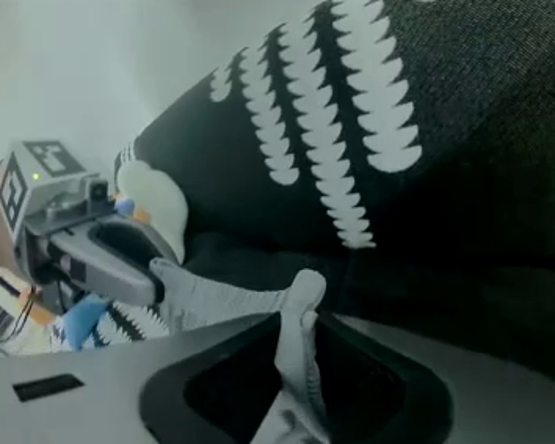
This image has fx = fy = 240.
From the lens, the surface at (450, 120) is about 13.7cm away.
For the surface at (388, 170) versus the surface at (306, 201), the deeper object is the surface at (306, 201).
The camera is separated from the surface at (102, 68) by 52.0cm.
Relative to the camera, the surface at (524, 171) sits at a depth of 11.7cm.
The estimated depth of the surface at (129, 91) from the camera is 52.8cm.
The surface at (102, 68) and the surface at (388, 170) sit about 78.3cm from each other.
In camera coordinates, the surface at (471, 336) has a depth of 14.9cm.
